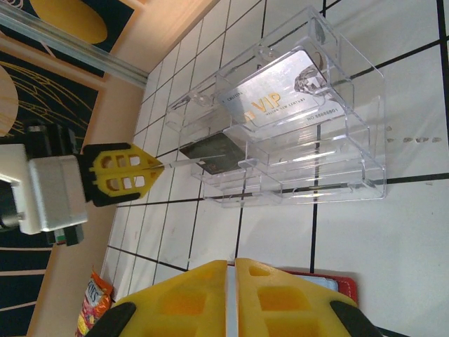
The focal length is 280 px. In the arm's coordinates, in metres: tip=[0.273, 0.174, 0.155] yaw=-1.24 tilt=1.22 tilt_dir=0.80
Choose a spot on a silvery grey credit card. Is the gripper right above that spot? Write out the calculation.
Silvery grey credit card: at (283, 90)
Where the gripper would land: (412, 297)
Offset right in the picture ~ -0.010 m
Offset up in the picture ~ 0.132 m
Picture right, in the arm's axes = (cos(yaw), sin(yaw)) = (cos(-1.24), sin(-1.24)) = (0.325, -0.946)
Picture up, in the arm's axes = (-sin(yaw), cos(yaw)) = (0.946, 0.325)
Move = offset right * picture right + offset up * picture up = -0.010 * (0.325, -0.946) + 0.132 * (0.946, 0.325) = (0.122, 0.052) m
New position = tip + move = (0.273, 0.174) + (0.122, 0.052) = (0.395, 0.226) m
Distance to move = sqrt(0.122**2 + 0.052**2) = 0.133 m
Lined up (within 0.02 m)? 0.133 >= 0.02, so no
